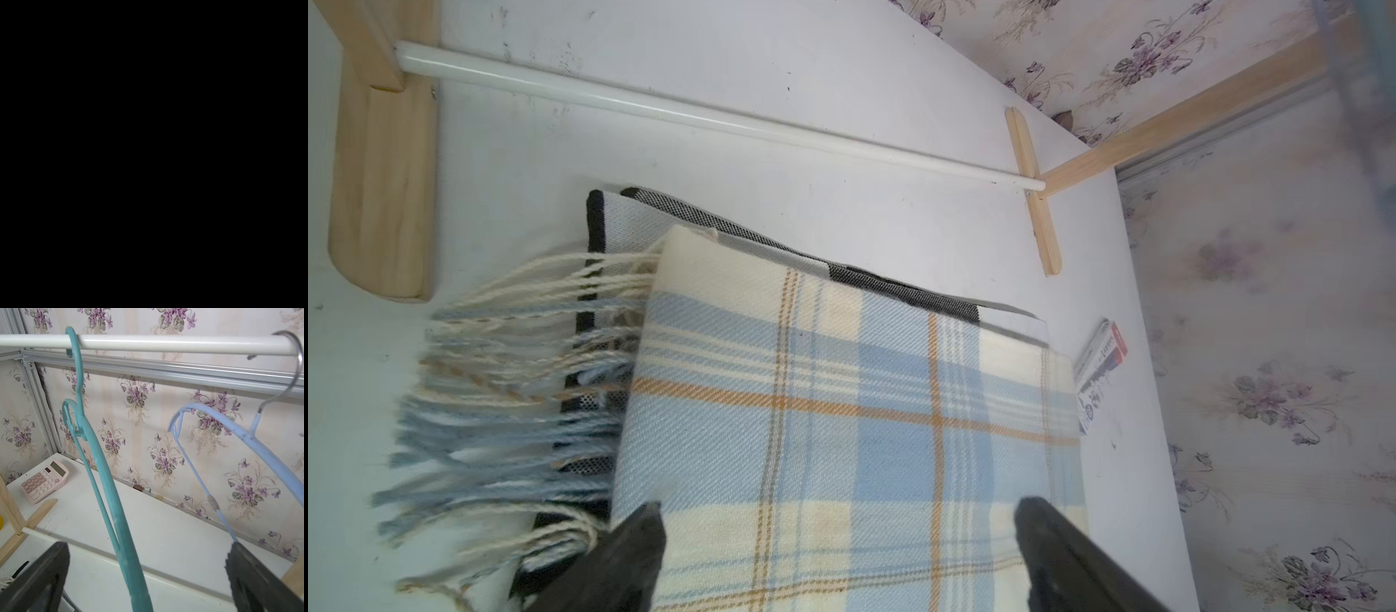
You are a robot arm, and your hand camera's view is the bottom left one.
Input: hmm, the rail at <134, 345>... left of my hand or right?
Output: left
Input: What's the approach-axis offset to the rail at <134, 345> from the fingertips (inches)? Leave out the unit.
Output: 5.1
